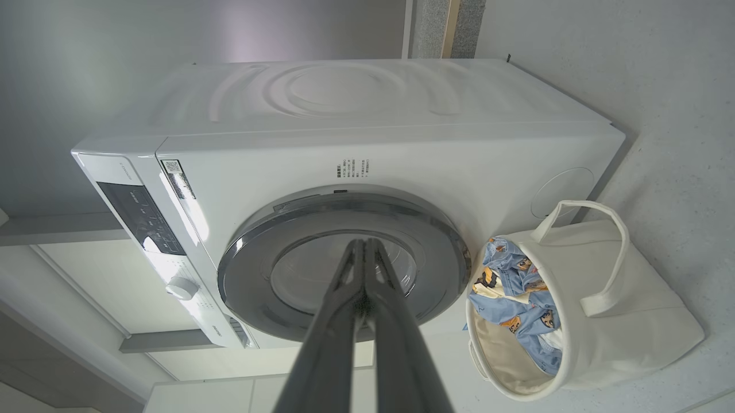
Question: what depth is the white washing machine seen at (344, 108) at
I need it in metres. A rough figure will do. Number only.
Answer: 0.49

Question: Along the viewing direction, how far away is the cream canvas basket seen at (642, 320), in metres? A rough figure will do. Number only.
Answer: 0.35

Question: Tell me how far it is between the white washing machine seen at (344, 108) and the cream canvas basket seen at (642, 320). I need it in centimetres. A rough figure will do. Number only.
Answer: 53

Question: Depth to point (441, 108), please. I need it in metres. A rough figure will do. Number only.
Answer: 0.49

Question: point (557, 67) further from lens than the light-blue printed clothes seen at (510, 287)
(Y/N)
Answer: Y.

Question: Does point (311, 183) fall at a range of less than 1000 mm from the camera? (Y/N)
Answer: Y.

